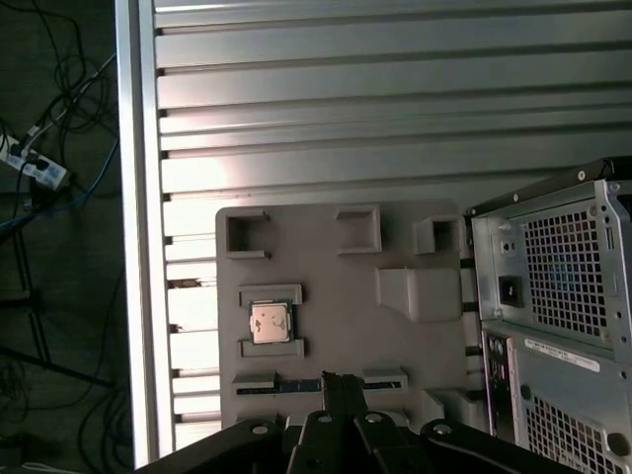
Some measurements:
more distant: the grey fixture plate at [326, 268] or point [546, 423]	the grey fixture plate at [326, 268]
point [604, 186] z-depth	19.3 cm
the cpu at [270, 321] depth from viewpoint	33.2 cm
distance camera to point [477, 326]	35.4 cm
further back: point [66, 222] or point [220, 198]	point [66, 222]
distance from camera to point [435, 194]	36.1 cm
point [446, 367] distance to camera	34.6 cm
direct distance point [604, 186]–the grey fixture plate at [326, 268]	21.3 cm
